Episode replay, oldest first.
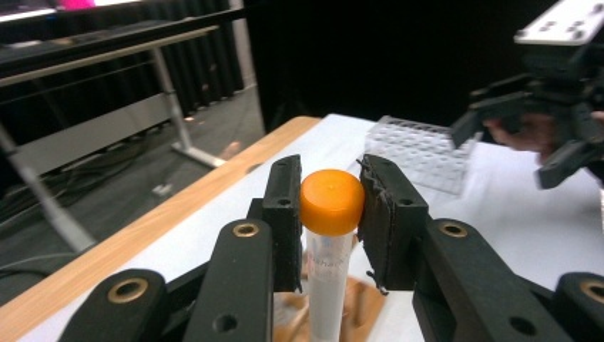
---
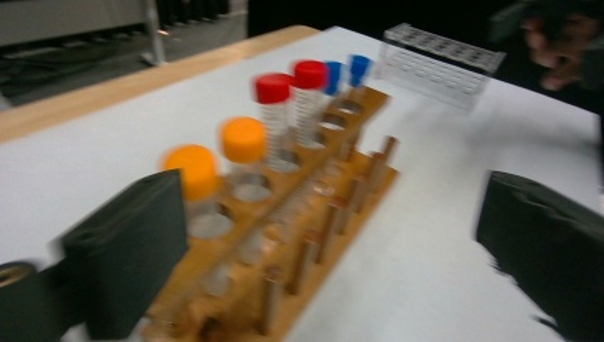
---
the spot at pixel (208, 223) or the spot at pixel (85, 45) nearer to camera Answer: spot at pixel (208, 223)
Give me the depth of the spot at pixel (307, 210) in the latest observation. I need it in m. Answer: 0.25
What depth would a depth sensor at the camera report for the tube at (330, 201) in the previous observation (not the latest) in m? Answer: 0.09
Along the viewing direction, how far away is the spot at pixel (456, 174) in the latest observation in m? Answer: 0.34
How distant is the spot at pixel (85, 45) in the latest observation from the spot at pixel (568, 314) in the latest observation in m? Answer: 2.38
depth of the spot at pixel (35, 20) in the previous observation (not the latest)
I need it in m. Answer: 1.46
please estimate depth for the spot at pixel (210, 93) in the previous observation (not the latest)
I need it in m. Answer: 2.50
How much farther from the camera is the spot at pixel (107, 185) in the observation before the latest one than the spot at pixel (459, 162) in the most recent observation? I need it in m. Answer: 1.36
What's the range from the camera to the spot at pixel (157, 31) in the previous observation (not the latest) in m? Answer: 1.09
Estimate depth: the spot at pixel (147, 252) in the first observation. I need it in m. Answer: 0.42
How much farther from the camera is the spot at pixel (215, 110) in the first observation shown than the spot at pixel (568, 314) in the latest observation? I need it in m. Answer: 2.44
